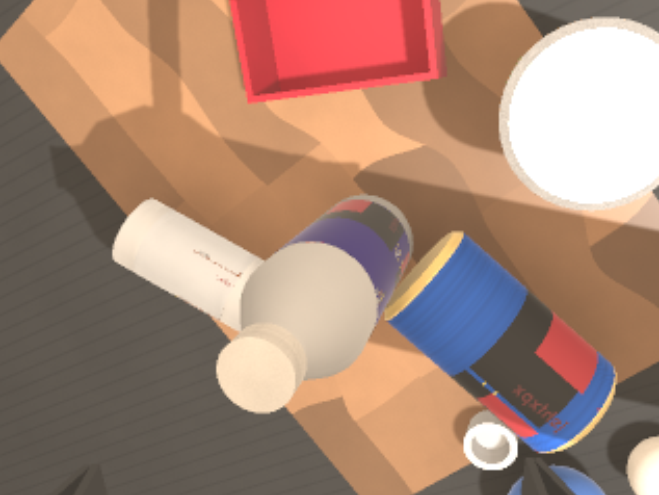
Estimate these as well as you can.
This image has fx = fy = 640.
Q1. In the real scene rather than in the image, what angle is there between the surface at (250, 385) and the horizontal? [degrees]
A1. 0

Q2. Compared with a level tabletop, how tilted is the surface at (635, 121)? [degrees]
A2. 0

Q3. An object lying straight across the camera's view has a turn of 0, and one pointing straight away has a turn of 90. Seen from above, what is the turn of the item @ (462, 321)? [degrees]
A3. 39

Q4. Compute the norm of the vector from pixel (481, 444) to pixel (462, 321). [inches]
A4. 5

